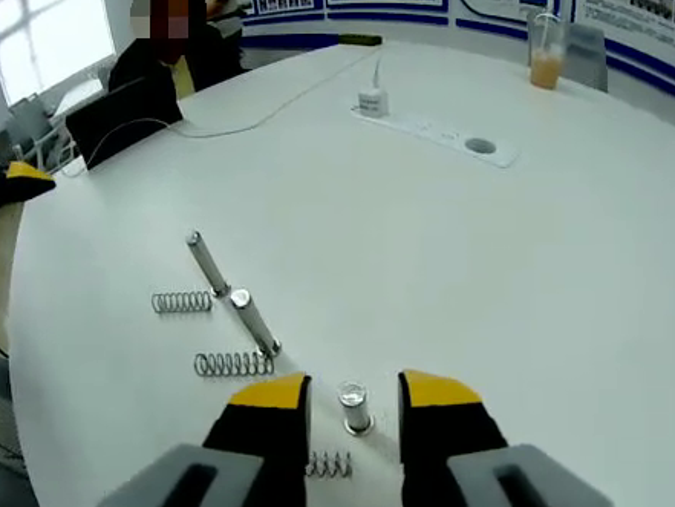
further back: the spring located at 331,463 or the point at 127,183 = point at 127,183
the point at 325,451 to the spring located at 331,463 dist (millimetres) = 10
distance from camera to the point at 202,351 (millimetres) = 210
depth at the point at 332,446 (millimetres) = 159
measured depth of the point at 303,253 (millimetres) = 267
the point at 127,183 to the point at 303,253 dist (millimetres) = 335
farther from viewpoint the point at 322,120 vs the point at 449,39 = point at 449,39
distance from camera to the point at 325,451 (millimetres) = 158
